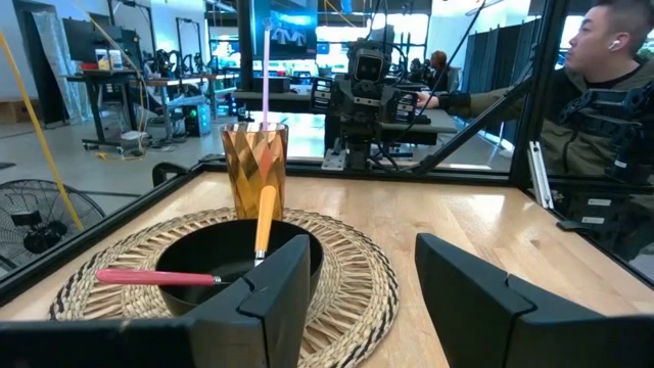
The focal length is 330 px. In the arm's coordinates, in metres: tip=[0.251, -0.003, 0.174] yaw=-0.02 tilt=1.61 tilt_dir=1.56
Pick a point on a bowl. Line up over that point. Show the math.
Bowl: at (215, 250)
Going straight down, the gripper lands: below the picture
Gap right in the picture ≈ -0.139 m
Gap up in the picture ≈ 0.240 m
Picture right, in the arm's axes = (cos(yaw), sin(yaw)) = (cos(-0.02), sin(-0.02)) = (1.000, -0.020)
Picture up, in the arm's axes = (-sin(yaw), cos(yaw)) = (0.020, 1.000)
Move = gap right × picture right + gap up × picture up = -0.139 × (1.000, -0.020) + 0.240 × (0.020, 1.000) = (-0.134, 0.243) m
Goal = tip + move = (0.251, -0.003) + (-0.134, 0.243) = (0.117, 0.240) m
Length of the move = √((-0.134)² + 0.243²) = 0.277 m
Lined up already (within 0.02 m)? 0.277 ≥ 0.02, so no
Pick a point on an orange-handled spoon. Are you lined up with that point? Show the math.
Orange-handled spoon: at (269, 192)
Going straight down, the gripper lands: below the picture
Gap right in the picture ≈ -0.086 m
Gap up in the picture ≈ 0.295 m
Picture right, in the arm's axes = (cos(yaw), sin(yaw)) = (cos(-0.02), sin(-0.02)) = (1.000, -0.020)
Picture up, in the arm's axes = (-sin(yaw), cos(yaw)) = (0.020, 1.000)
Move = gap right × picture right + gap up × picture up = -0.086 × (1.000, -0.020) + 0.295 × (0.020, 1.000) = (-0.080, 0.297) m
Goal = tip + move = (0.251, -0.003) + (-0.080, 0.297) = (0.171, 0.294) m
Length of the move = √((-0.080)² + 0.297²) = 0.308 m
Lined up (within 0.02 m)? 0.308 ≥ 0.02, so no
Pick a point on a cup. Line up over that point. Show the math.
Cup: at (255, 142)
Going straight down, the gripper lands: below the picture
Gap right in the picture ≈ -0.104 m
Gap up in the picture ≈ 0.312 m
Picture right, in the arm's axes = (cos(yaw), sin(yaw)) = (cos(-0.02), sin(-0.02)) = (1.000, -0.020)
Picture up, in the arm's axes = (-sin(yaw), cos(yaw)) = (0.020, 1.000)
Move = gap right × picture right + gap up × picture up = -0.104 × (1.000, -0.020) + 0.312 × (0.020, 1.000) = (-0.098, 0.314) m
Goal = tip + move = (0.251, -0.003) + (-0.098, 0.314) = (0.153, 0.311) m
Length of the move = √((-0.098)² + 0.314²) = 0.329 m
Lined up already (within 0.02 m)? 0.329 ≥ 0.02, so no
